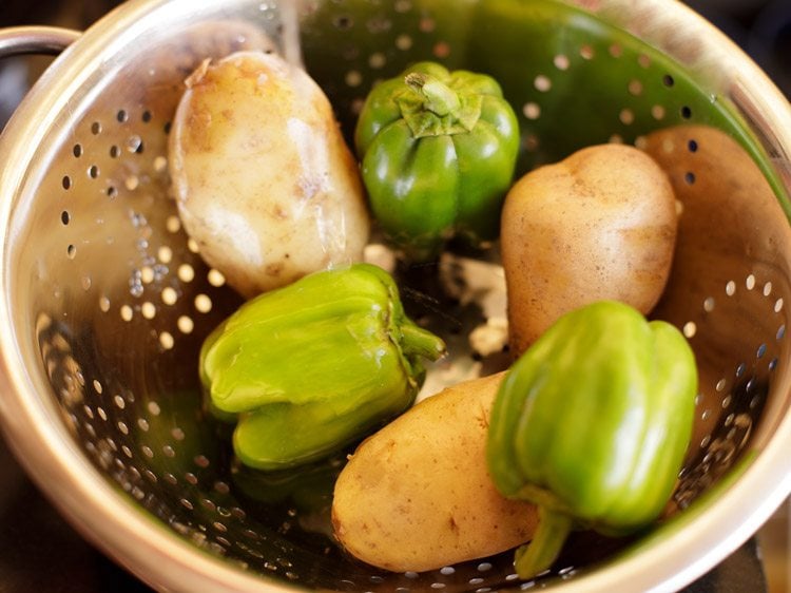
The green capsicum stem at (543, 543) — real length?
(A) 2.7 centimeters
(B) 1.4 centimeters
A
Tell me how far it is between the green capsicum stem at (543, 543) and the brown-skinned potato at (264, 174).
(A) 9.2 centimeters
(B) 19.8 centimeters
B
Could you check which is nearer to the camera, the brown-skinned potato at (264, 174) or the green capsicum stem at (543, 543)?
(A) the green capsicum stem
(B) the brown-skinned potato
A
From the image, estimate how long the green bell pepper at (594, 425) really is.
(A) 9.7 centimeters
(B) 5.3 centimeters
A
